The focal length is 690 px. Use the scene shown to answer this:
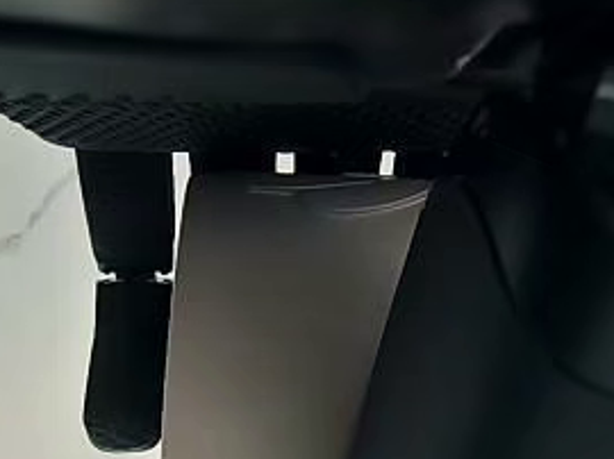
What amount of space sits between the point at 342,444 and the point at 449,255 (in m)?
0.038

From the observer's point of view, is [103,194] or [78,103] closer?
[78,103]

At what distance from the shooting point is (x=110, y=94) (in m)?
0.066

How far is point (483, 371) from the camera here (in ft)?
0.179

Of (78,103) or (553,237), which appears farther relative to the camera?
(78,103)

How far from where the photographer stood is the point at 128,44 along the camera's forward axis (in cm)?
5.5

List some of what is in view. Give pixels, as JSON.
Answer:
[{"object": "cup", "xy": [276, 387]}]

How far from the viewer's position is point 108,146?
0.104 metres

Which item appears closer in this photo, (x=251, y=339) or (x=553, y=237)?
(x=553, y=237)

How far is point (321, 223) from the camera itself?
0.095 m

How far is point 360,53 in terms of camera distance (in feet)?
0.181

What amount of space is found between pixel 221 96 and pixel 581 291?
0.118 ft

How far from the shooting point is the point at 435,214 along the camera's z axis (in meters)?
0.064

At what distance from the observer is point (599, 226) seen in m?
0.048

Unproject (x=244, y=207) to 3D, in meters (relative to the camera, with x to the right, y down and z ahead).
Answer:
(-0.009, -0.003, 0.097)

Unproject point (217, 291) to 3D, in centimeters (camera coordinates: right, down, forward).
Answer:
(-1.2, 0.8, 9.0)

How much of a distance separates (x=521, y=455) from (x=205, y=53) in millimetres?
40
